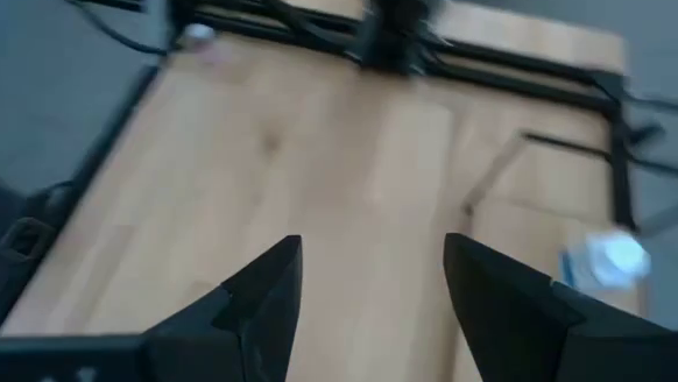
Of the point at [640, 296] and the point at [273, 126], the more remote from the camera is the point at [273, 126].
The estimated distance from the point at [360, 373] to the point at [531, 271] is 16 inches.
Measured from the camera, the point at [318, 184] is 21 inches away.
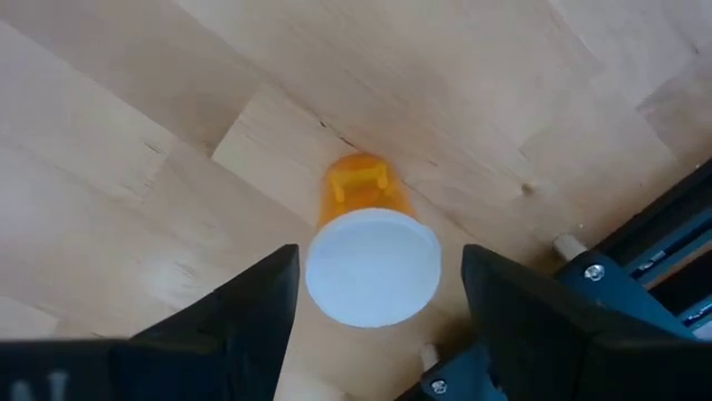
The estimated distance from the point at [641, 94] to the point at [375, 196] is 5 inches.
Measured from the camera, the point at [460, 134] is 6 inches away.
